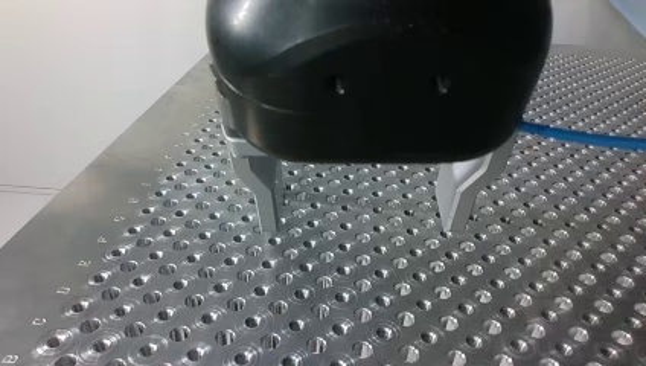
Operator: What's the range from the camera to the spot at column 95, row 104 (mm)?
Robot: The spot at column 95, row 104 sits about 1292 mm away.
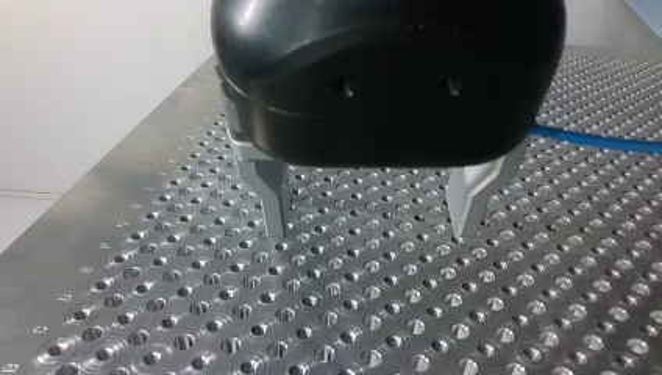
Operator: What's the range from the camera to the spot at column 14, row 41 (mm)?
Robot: The spot at column 14, row 41 sits about 1204 mm away.
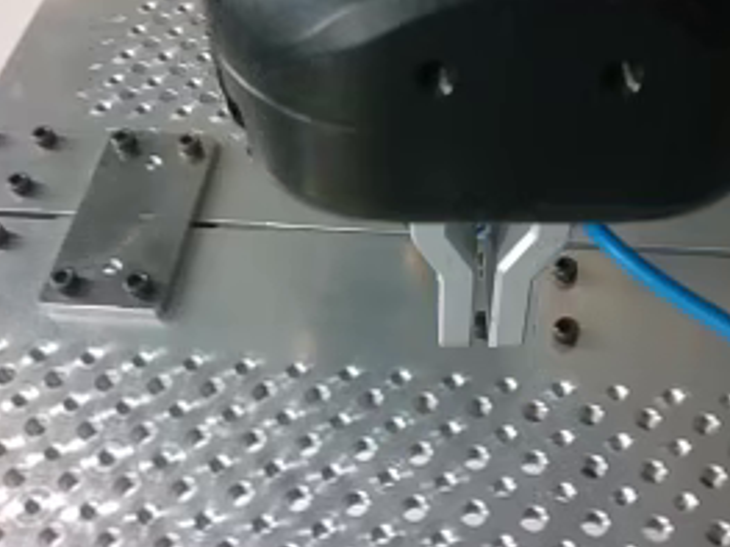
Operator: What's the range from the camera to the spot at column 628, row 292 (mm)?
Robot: The spot at column 628, row 292 sits about 329 mm away.
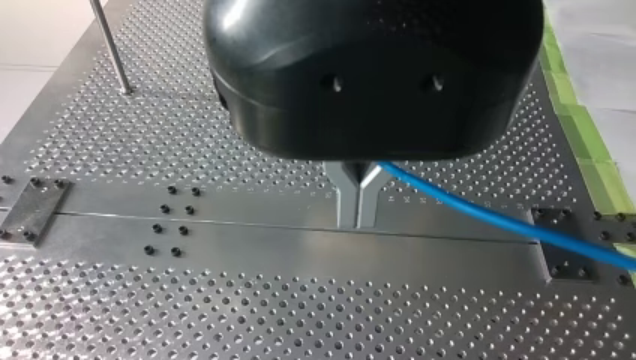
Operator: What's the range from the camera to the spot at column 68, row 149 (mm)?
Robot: The spot at column 68, row 149 sits about 620 mm away.
